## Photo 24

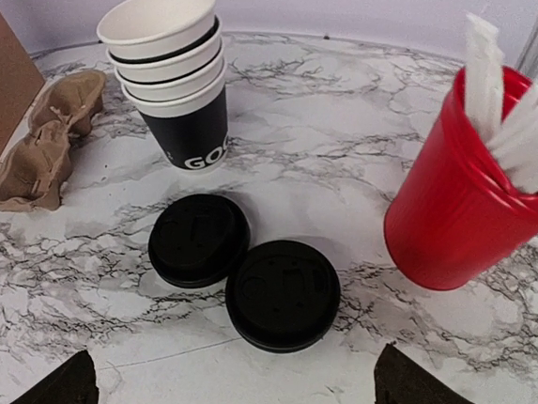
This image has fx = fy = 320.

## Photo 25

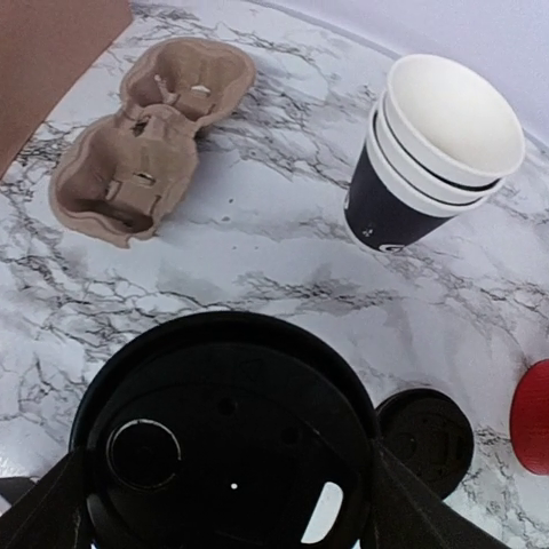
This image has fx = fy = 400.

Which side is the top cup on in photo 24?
Left

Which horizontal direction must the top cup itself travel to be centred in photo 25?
Left

